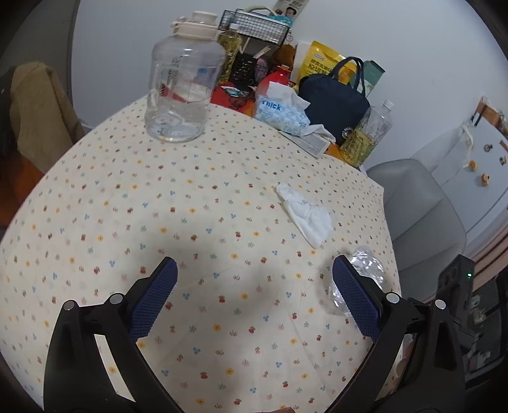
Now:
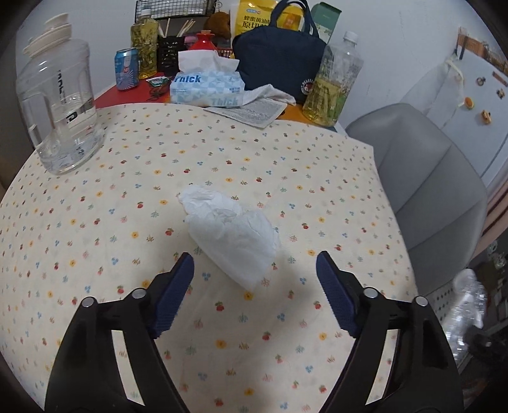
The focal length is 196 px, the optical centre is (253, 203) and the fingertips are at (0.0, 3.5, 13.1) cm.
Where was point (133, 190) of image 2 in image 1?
[242, 174]
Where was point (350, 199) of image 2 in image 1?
[365, 218]
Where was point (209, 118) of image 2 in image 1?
[282, 140]
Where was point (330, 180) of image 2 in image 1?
[354, 203]
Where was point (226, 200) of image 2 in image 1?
[302, 197]
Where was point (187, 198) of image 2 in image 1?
[282, 189]
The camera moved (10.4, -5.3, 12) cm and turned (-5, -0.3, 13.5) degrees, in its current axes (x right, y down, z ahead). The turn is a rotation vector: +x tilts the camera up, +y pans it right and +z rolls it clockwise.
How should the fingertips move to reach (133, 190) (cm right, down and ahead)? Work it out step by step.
Same point in image 1: (242, 174)
Lens distortion: too large to triangulate
Depth ≈ 19.0 cm
Right of the camera ≈ -13.6 cm
Down from the camera ≈ -1.5 cm
From the fingertips = (right, down, depth) - fingertips = (-13.6, -1.5, 19.0) - (0.0, 3.5, 13.1) = (-13.6, -5.0, 5.9) cm
Between the fingers? no
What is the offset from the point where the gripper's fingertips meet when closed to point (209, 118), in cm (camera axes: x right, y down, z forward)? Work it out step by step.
Same point in image 1: (282, 140)
Lens distortion: too large to triangulate
Depth ≈ 30.3 cm
Right of the camera ≈ -7.5 cm
Down from the camera ≈ -14.3 cm
From the fingertips = (right, down, depth) - fingertips = (-7.5, -14.3, 30.3) - (0.0, 3.5, 13.1) = (-7.5, -17.8, 17.2) cm
Between the fingers? no
